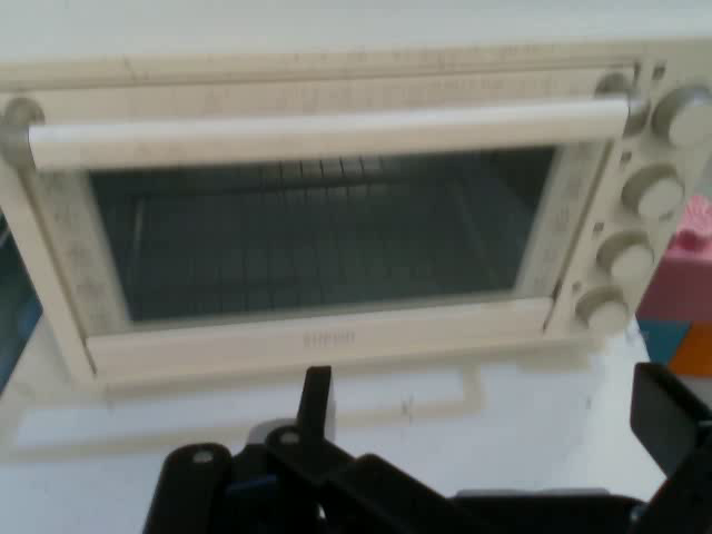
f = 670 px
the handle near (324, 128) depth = 38 centimetres.
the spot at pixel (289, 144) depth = 38 centimetres.
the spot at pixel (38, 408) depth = 58 centimetres.
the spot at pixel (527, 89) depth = 43 centimetres.
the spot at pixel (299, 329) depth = 57 centimetres.
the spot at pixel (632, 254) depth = 54 centimetres.
